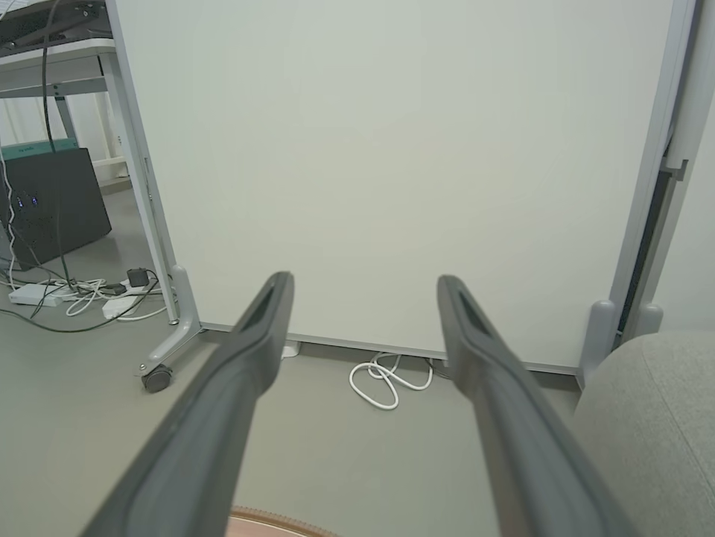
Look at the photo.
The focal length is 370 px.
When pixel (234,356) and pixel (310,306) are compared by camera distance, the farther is pixel (310,306).
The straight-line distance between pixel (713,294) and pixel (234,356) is 33 inches.
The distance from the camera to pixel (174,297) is 46 inches.
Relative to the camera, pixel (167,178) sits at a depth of 33 inches.
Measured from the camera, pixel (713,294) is 24 inches away.
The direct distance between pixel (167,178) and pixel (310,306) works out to 17 inches.
